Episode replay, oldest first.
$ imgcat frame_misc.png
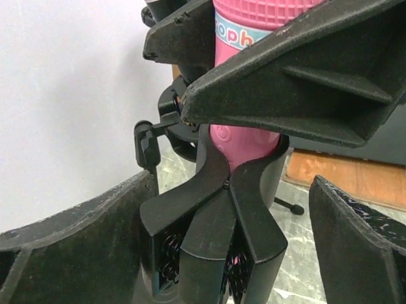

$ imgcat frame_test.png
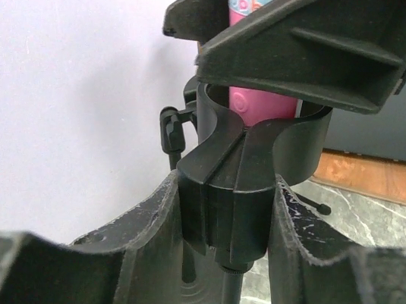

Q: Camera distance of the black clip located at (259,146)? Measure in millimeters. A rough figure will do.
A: 133
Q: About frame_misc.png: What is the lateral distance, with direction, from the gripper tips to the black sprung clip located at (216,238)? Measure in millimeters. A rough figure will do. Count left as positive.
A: +3
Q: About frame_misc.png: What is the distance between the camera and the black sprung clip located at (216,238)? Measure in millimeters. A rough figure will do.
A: 112
